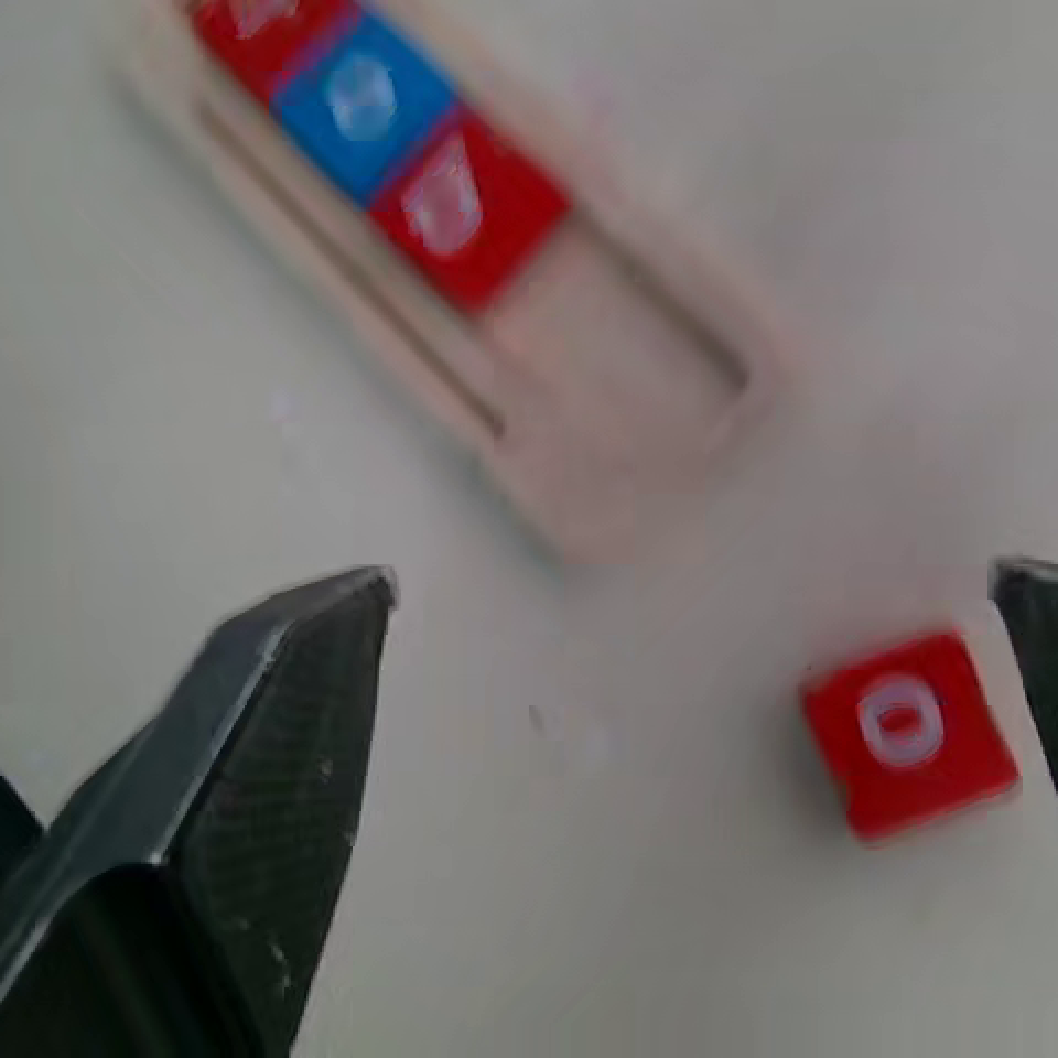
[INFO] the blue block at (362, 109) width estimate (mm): 32
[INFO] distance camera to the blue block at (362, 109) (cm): 18.4
